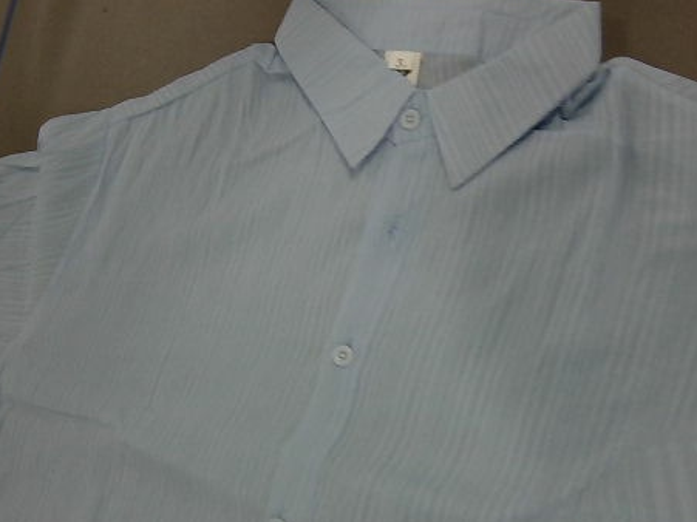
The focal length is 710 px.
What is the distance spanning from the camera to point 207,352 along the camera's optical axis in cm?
42.9

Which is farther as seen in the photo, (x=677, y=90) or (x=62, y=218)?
(x=62, y=218)

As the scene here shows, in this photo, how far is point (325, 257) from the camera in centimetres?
40.7

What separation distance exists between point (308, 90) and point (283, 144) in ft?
0.12

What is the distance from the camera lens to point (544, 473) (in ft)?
1.04

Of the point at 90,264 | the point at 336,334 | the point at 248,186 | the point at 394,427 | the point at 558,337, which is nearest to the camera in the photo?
the point at 558,337

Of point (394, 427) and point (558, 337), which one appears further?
point (394, 427)

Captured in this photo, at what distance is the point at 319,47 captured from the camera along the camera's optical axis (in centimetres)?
45.0

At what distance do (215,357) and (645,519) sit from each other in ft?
0.91

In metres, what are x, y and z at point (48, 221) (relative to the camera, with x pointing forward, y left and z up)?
(0.529, 0.220, 0.029)

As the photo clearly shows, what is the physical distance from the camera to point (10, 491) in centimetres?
48.3

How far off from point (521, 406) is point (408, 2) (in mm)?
242

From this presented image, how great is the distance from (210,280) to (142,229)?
0.242 feet

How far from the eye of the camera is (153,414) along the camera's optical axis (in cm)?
43.4

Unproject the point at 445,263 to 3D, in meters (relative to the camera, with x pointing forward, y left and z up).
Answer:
(0.366, -0.050, -0.001)

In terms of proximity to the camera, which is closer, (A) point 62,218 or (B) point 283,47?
(B) point 283,47

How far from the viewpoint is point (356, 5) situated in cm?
43.9

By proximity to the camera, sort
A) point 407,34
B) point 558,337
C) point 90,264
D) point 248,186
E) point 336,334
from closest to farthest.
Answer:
point 558,337
point 336,334
point 407,34
point 248,186
point 90,264

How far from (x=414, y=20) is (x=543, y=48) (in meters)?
0.08

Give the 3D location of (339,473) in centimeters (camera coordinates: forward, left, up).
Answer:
(36.1, 0.5, -10.8)

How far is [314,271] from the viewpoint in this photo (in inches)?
16.08

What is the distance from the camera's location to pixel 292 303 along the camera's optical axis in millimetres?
411

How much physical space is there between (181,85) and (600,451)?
35.0 cm
